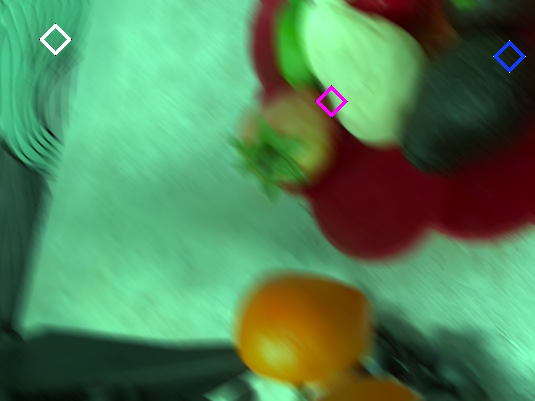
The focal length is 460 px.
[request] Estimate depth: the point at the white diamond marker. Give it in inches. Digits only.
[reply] 27.5
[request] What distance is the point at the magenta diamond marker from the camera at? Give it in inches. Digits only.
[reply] 10.3
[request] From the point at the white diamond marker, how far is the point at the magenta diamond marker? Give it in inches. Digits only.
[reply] 22.5
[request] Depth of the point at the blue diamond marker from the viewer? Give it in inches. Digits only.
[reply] 7.7
